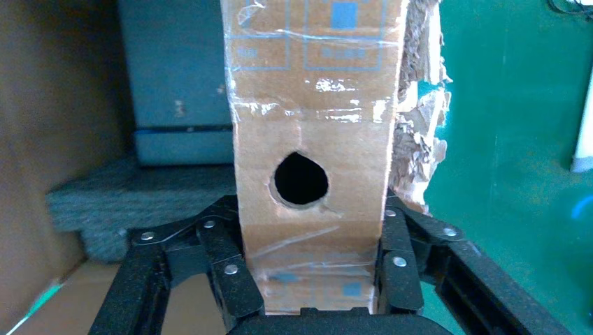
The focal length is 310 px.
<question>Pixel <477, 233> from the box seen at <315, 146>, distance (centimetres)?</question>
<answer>40cm.</answer>
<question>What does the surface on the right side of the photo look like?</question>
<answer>It is a plain green surface.</answer>
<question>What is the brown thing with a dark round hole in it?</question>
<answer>It is a piece of cardboard with clear tape on it.</answer>
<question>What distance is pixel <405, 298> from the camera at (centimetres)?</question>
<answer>8cm.</answer>
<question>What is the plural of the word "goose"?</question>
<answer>The plural of "goose" is "geese".</answer>
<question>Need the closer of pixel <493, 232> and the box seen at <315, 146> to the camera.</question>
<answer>The box seen at <315, 146>.</answer>
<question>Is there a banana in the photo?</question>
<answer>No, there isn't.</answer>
